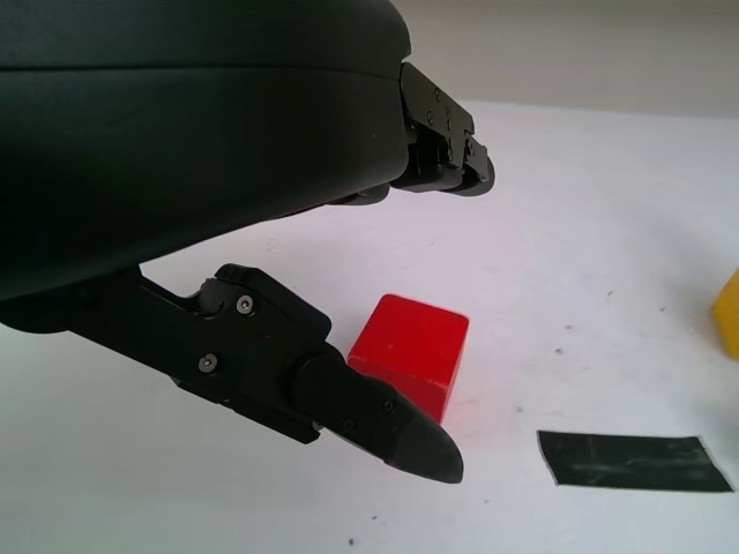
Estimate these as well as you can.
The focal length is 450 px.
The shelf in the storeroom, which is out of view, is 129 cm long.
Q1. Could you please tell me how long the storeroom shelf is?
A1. 129 cm

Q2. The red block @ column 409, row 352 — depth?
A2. roughly 20.5 cm

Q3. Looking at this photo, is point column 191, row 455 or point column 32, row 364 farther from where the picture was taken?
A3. point column 32, row 364

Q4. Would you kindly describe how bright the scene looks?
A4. Fairly bright

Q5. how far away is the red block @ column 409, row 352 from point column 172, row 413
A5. roughly 12.6 cm

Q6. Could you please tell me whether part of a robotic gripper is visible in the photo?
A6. Yes, part of a robotic gripper is visible.

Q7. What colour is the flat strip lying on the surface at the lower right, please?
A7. The flat strip is black.

